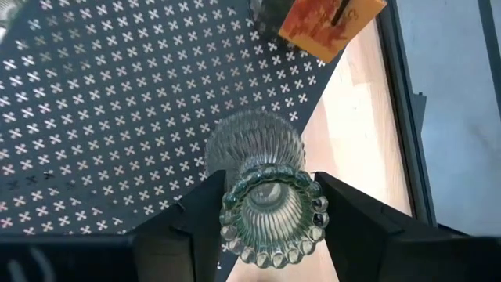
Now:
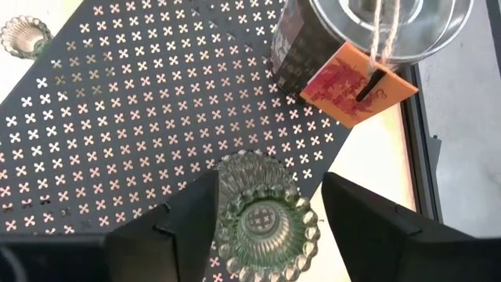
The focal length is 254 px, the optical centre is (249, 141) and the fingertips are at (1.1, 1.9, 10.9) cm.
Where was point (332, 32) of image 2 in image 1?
out of view
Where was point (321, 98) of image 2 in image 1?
[298, 32]
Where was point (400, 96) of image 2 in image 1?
[370, 13]
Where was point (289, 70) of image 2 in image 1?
[268, 14]
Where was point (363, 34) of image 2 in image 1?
out of view
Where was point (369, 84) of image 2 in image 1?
[341, 6]
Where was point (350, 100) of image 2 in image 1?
[325, 29]
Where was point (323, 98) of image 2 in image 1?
[301, 32]
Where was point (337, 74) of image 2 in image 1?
[311, 1]
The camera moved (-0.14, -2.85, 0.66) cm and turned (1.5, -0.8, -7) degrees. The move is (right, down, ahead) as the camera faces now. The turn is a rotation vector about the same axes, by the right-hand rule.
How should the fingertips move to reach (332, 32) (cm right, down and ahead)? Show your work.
Same point in image 1: out of view, so can't triangulate
Estimated depth ≈ 10.1 cm
Right of the camera = (x − centre x) × depth ÷ focal length = (332 − 249) × 10.1 ÷ 254 = 3.3 cm
Down from the camera = (y − centre y) × depth ÷ focal length = (32 − 141) × 10.1 ÷ 254 = -4.3 cm
Offset = (right, down, depth) − fingertips = (3.3, -4.3, 10.1) − (1.1, 1.9, 10.9) = (2.2, -6.2, -0.8) cm
Between the fingers? no
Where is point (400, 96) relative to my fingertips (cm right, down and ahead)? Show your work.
Same point in image 1: (370, 13)
Lens distortion: small
Without the rotation = (370, 13) rotated by (-1.5, 0.8, 7) degrees = (387, 36)
Parallax in y = 36 − 96 = -60 px
Pixels from centre = 36 − 141 = -105 px
Depth = (focal length × move down − pixels from centre × move ahead) ÷ parallax = (254 × (-2.85) − (-105) × 0.66) ÷ (-60) = (-723.9 − (-69.3)) ÷ (-60) = -654.6 ÷ (-60) = 10.9 cm
Right of the camera = (x − centre x) × depth ÷ focal length = (400 − 249) × 10.9 ÷ 254 = 6.5 cm
Down from the camera = (y − centre y) × depth ÷ focal length = (96 − 141) × 10.9 ÷ 254 = -1.9 cm
Offset = (right, down, depth) − fingertips = (6.5, -1.9, 10.9) − (1.1, 1.9, 10.9) = (5.4, -3.8, 0.0) cm
Between the fingers? no
